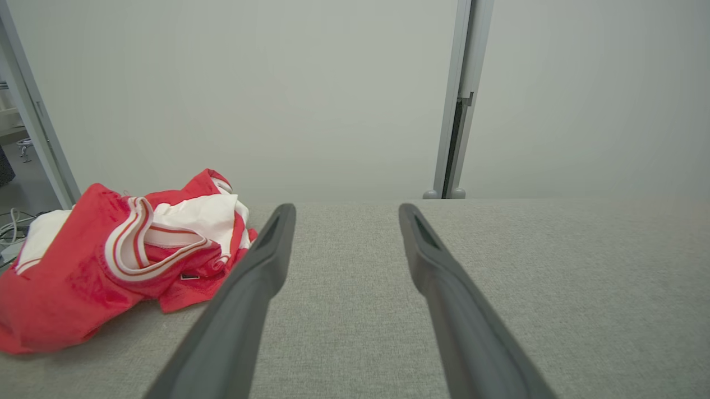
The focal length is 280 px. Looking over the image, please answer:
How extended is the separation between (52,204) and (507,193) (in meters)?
1.30

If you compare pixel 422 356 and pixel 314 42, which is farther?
pixel 314 42

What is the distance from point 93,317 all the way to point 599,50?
3.293ft

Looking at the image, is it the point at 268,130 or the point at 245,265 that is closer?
the point at 245,265

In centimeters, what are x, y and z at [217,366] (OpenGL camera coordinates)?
(-2.9, -3.5, -5.4)

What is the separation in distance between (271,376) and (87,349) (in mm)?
162

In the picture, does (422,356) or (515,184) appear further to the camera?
(515,184)

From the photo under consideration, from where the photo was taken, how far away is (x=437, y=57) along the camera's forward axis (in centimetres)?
63.4

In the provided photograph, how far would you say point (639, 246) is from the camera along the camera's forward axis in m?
0.33

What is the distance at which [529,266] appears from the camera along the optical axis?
0.959 feet

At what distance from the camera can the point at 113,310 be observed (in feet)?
0.67

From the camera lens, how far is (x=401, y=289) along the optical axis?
0.27 metres

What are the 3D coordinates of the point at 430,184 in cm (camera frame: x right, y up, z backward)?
(21.3, 4.0, -76.6)

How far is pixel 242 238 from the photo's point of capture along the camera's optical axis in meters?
0.33

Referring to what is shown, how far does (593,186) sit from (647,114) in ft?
0.73

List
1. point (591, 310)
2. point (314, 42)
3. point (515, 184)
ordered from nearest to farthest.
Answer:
point (591, 310) < point (314, 42) < point (515, 184)

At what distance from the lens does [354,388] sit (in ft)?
0.60

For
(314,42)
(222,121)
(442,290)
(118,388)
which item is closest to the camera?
(442,290)

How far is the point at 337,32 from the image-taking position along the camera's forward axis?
61.0 centimetres

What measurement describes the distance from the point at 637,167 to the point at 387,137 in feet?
2.45

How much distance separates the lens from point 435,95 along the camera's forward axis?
0.67m

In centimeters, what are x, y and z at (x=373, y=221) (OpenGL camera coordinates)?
(2.7, -3.2, -38.6)

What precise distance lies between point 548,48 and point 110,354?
916 millimetres
